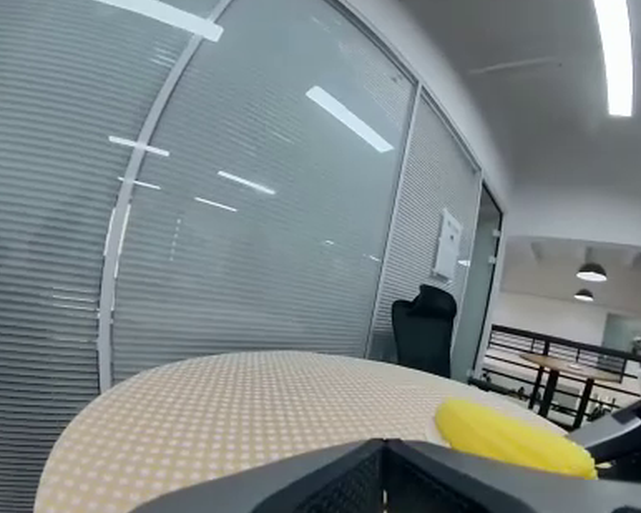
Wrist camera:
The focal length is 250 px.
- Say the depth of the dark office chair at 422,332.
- Approx. 1.150 m
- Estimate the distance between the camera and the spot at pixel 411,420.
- Approx. 0.396 m
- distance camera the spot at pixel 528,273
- Approx. 2.956 m
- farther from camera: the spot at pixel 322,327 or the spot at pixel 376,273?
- The spot at pixel 376,273
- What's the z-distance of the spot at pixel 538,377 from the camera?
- Approx. 1.775 m
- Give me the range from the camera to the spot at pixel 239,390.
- Approx. 0.455 m
